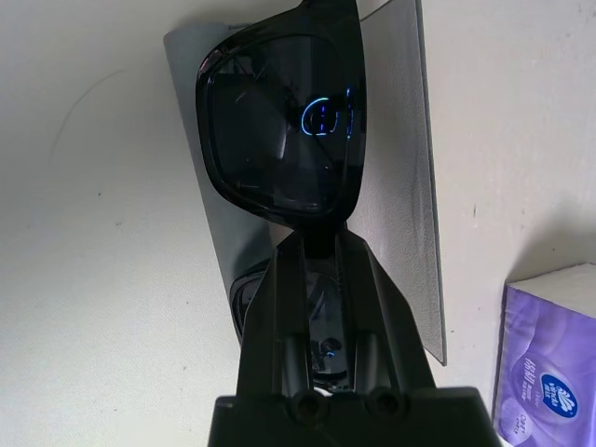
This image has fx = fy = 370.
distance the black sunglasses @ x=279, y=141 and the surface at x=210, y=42 0.064 m.
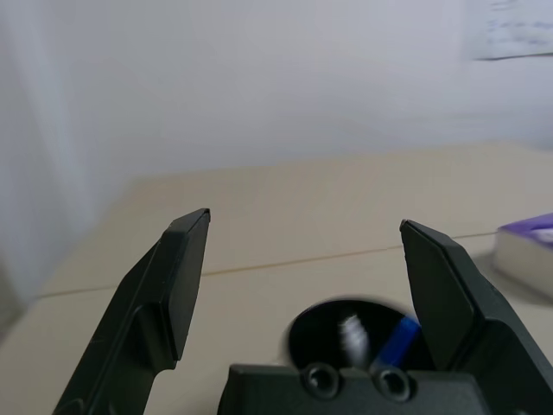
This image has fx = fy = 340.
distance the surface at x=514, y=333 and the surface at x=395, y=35 1.019 m.
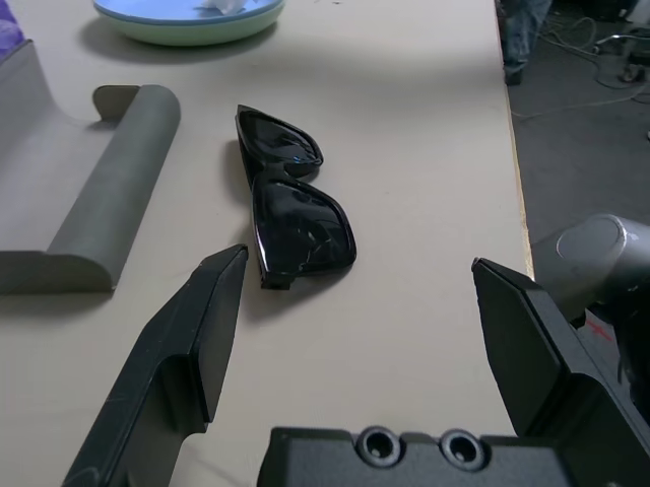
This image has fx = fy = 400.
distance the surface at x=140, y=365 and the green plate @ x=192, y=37 0.364 m.
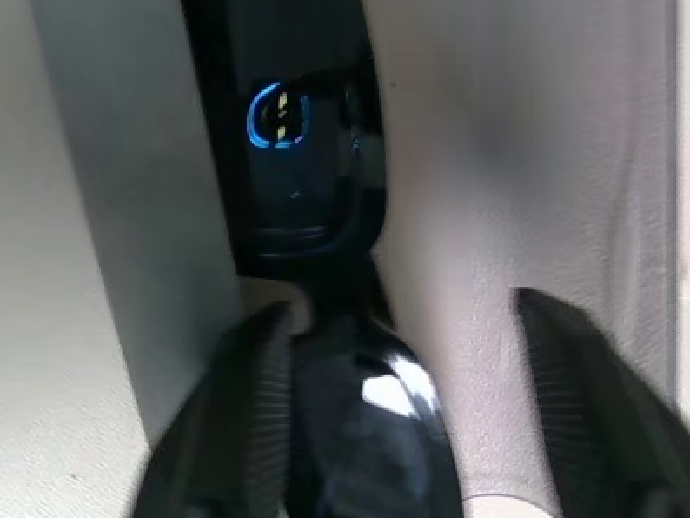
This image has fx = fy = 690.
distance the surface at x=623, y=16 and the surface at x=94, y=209 0.134 m.
